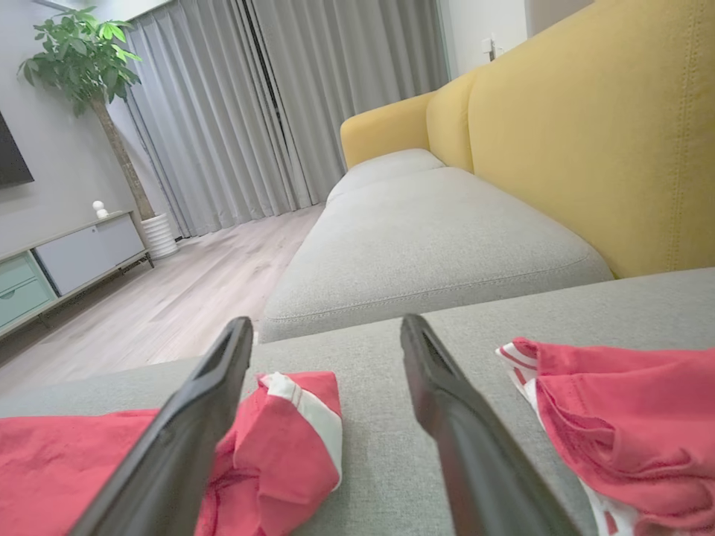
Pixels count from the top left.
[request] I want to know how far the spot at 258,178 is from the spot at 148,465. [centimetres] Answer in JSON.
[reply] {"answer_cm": 384.1}
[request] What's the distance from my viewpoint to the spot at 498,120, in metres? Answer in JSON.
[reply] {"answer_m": 1.080}
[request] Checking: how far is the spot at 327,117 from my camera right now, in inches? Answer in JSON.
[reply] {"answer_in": 136.6}
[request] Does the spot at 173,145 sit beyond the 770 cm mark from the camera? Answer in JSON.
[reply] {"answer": false}
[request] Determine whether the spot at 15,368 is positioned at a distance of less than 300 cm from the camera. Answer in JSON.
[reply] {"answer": true}
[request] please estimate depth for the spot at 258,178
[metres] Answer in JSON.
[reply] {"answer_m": 3.659}
